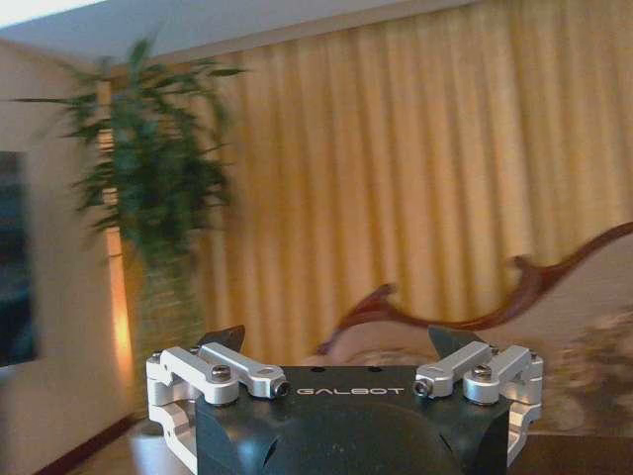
Need depth of the spot at (525,199) from the camera. Measure in metres. Digits only.

2.03

Using depth, how far is the spot at (525,199) from the spot at (558,64) (metres)? Digits only.

0.75

For this photo, is the spot at (603,349) or the spot at (96,385) closer to the camera?

spot at (603,349)

depth from camera for the spot at (558,64)
Measure in metres. Digits only.

2.06

